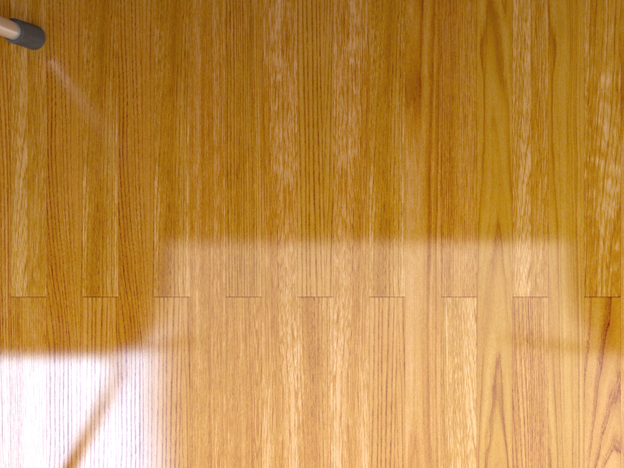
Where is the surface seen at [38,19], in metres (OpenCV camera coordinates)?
(-0.20, -0.16, 0.39)

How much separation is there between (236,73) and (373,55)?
0.33ft

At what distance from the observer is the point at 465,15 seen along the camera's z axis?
1.29 feet

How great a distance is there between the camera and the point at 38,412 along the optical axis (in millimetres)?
393

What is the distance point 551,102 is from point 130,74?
31 centimetres

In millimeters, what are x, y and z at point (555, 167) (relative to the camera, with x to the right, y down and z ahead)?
(177, -48, 392)

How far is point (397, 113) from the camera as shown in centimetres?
39

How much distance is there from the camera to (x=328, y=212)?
1.29 ft

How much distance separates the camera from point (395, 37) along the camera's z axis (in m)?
0.39

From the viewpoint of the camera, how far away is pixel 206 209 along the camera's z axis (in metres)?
0.39

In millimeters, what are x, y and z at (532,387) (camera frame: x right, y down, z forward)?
(160, 111, 392)

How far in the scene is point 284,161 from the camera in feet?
1.29

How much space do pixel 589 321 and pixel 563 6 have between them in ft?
0.75

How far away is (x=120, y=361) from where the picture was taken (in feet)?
1.29

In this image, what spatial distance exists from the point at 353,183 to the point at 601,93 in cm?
19

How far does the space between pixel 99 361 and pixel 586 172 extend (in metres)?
0.38

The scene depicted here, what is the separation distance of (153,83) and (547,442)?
1.27ft

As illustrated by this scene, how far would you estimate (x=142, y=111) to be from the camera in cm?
39
